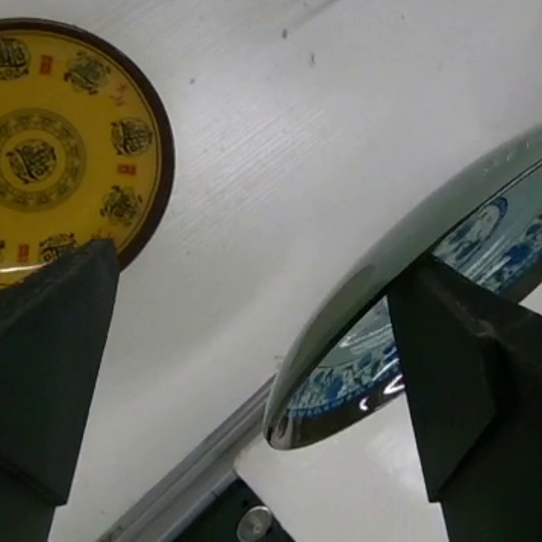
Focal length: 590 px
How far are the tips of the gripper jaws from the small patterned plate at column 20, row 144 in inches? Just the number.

8.0

